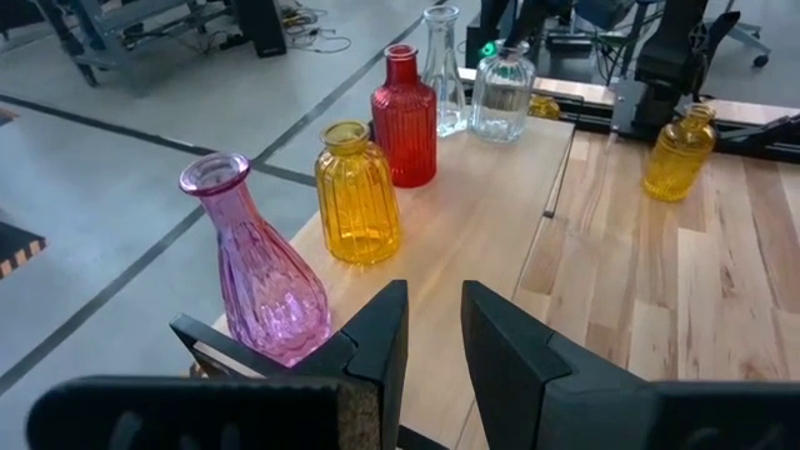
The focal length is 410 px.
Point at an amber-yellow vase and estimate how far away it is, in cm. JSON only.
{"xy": [351, 169], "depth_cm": 28.6}
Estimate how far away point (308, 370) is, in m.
0.060
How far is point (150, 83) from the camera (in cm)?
321.7
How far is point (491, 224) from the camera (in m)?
0.362
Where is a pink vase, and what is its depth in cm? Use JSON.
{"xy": [273, 293], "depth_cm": 24.1}
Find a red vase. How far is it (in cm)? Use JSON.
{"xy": [404, 99], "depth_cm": 34.7}
